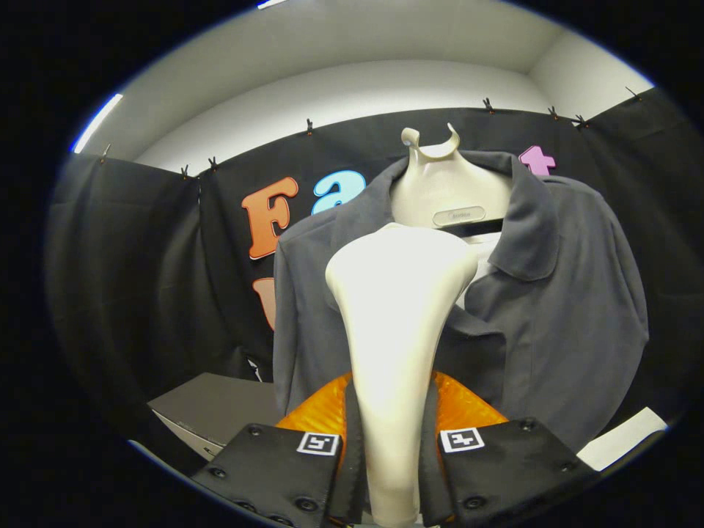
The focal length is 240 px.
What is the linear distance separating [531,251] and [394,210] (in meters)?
0.145

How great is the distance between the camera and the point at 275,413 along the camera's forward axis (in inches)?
17.03

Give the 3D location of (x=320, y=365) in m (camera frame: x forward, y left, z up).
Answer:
(0.230, 0.037, -0.120)

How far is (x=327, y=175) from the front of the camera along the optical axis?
0.922 meters

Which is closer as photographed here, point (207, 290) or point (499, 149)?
point (499, 149)

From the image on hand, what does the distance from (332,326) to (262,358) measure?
112.3 cm

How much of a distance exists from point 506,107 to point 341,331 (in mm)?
1283

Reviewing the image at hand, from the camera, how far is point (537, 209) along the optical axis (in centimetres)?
16.8

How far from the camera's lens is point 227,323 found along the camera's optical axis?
1.124 meters

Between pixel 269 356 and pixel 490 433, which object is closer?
pixel 490 433

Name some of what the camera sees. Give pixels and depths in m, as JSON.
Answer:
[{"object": "grey jacket", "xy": [559, 309], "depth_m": 0.162}, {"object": "white garment steamer", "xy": [394, 323], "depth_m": 0.112}]

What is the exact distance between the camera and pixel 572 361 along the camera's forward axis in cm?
14.8

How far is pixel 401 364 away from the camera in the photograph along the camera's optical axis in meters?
0.101

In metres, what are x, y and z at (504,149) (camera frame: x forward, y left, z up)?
(0.724, -0.590, 0.548)

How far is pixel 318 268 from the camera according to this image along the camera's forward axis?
24.7cm

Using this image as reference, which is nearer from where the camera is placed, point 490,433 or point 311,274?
point 490,433

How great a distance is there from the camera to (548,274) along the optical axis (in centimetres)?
16.8

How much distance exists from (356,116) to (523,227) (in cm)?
107.5
